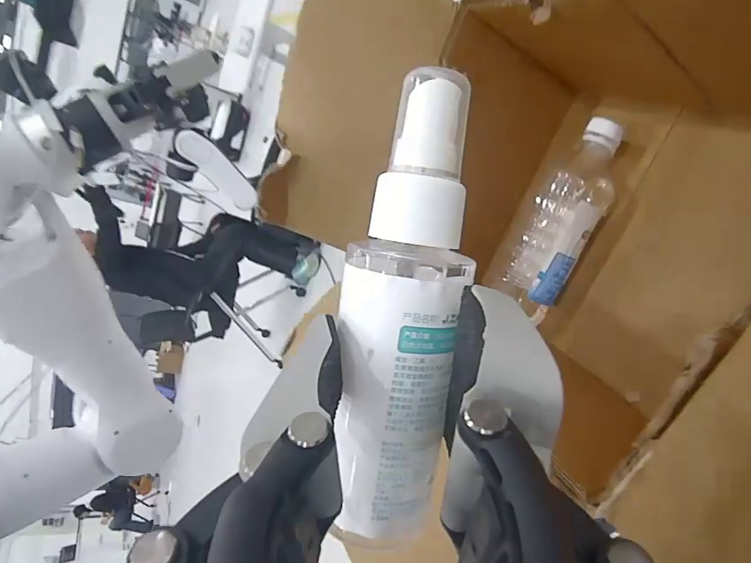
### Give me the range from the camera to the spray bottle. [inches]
4.4 inches

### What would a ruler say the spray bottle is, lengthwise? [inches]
5.5 inches

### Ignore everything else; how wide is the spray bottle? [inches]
1.3 inches

